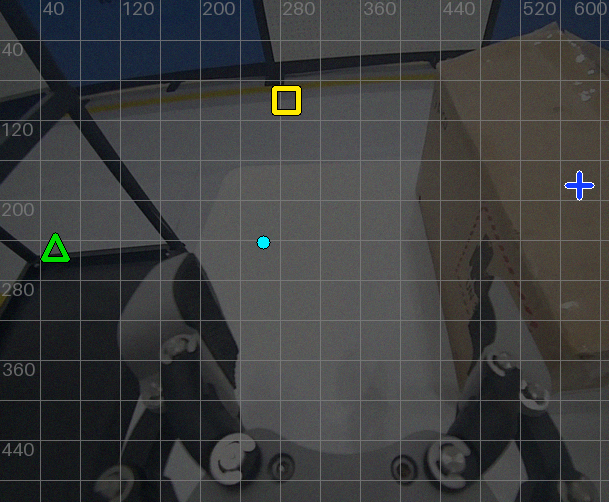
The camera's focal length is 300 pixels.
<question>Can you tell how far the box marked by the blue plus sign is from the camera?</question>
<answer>approximately 15.5 cm</answer>
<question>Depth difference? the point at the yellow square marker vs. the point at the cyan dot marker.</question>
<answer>approximately 153.0 cm</answer>
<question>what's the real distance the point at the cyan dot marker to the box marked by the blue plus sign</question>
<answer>approximately 32.4 cm</answer>
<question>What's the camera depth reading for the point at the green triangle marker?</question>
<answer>approximately 134.7 cm</answer>
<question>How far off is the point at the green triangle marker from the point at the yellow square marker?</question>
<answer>approximately 147.5 cm</answer>
